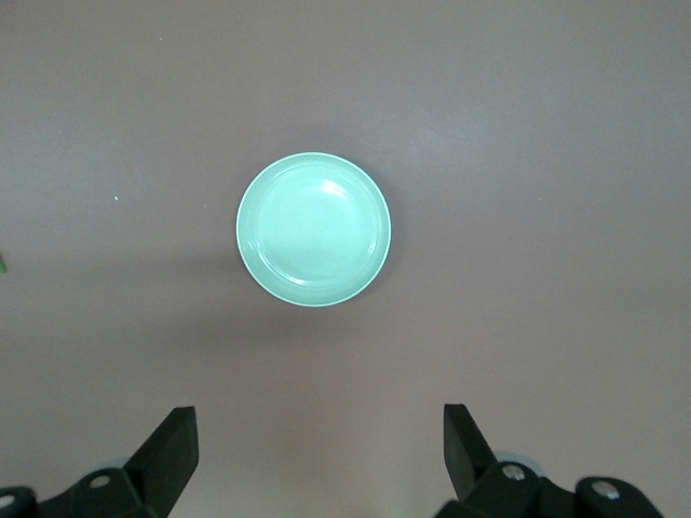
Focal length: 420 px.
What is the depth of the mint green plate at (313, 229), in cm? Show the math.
Real size ≈ 19.9 cm
Opposite edges: (235, 229), (391, 229)
Size in the image = 391 - 235 = 156 px
Distance = focal length × real size / size in the image = 420 × 19.9 / 156 = 53.6 cm
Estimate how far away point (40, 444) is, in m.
0.618
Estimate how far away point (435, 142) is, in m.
0.536
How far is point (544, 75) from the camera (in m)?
0.520
